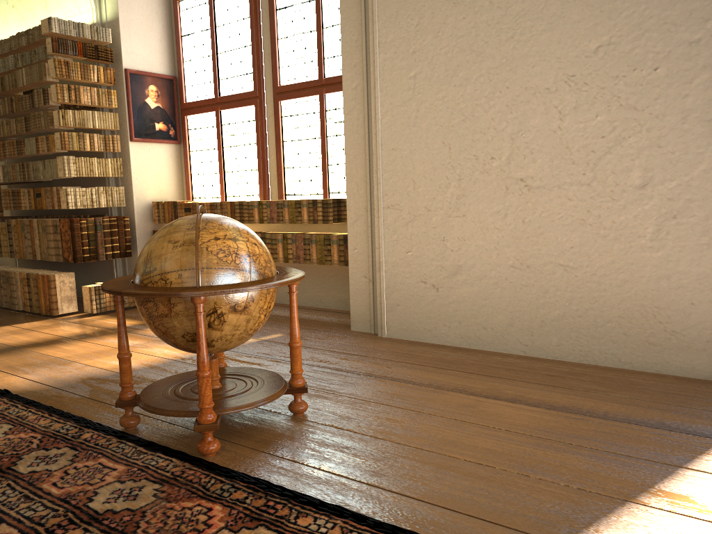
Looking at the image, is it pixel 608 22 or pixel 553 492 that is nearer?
pixel 553 492

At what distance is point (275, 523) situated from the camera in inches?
109

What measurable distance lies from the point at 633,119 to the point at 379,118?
2.36 m

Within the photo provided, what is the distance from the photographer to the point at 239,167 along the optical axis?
8.75 meters

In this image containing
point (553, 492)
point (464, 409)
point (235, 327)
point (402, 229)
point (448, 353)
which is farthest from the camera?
point (402, 229)

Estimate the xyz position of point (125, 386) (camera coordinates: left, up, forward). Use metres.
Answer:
(1.49, -0.69, 3.98)

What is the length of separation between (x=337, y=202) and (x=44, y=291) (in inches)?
160

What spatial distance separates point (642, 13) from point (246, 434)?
417 cm

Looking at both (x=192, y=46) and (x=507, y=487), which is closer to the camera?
(x=507, y=487)

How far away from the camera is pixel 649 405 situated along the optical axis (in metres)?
4.16

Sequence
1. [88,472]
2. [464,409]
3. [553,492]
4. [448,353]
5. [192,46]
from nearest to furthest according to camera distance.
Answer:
[553,492], [88,472], [464,409], [448,353], [192,46]

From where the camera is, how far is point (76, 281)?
32.5 feet

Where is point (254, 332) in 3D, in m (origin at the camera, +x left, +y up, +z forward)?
(0.65, -0.34, 3.93)

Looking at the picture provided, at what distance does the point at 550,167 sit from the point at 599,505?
308cm

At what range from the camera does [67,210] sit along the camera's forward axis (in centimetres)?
977

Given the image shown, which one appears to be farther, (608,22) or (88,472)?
(608,22)

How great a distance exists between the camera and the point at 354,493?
121 inches

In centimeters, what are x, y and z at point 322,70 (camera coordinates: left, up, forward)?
(41, 256, 757)

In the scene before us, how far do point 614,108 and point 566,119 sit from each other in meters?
0.37

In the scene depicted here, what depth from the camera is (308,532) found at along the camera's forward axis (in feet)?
8.83

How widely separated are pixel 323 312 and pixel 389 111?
2.86m

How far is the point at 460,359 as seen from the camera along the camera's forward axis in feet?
17.9

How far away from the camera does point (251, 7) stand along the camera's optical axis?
26.7 feet
